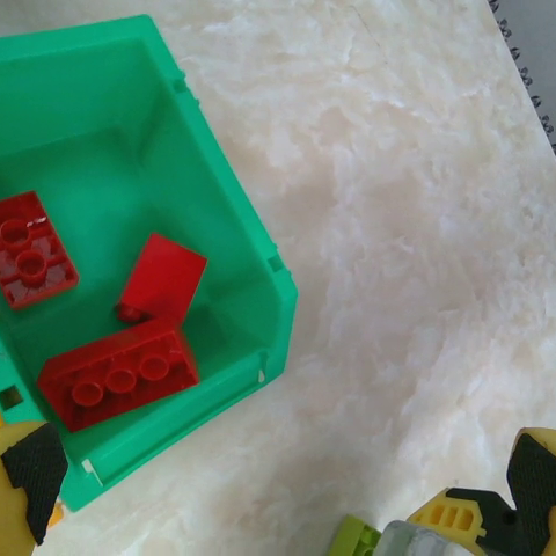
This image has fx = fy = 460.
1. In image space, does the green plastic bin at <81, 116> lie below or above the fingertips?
Above.
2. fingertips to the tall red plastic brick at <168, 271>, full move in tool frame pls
0.058 m to the left / 0.024 m down / 0.139 m forward.
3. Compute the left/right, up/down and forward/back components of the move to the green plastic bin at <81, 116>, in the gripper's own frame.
0.108 m to the left / 0.045 m up / 0.184 m forward.
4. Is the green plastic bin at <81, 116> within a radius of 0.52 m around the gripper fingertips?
Yep.
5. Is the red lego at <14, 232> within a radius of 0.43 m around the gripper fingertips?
Yep.
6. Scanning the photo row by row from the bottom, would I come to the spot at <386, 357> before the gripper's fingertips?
Nope.
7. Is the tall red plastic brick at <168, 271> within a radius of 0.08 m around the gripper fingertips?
Nope.
